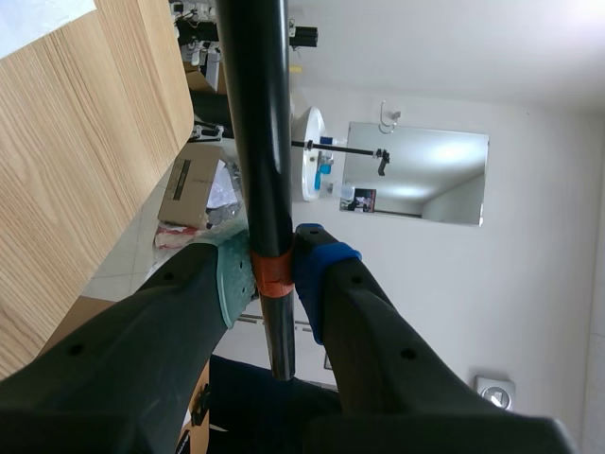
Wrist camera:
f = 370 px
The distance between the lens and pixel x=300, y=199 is 91 in.
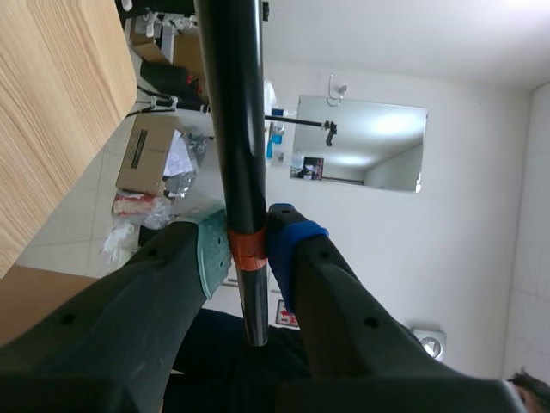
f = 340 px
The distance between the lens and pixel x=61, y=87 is 15 in.
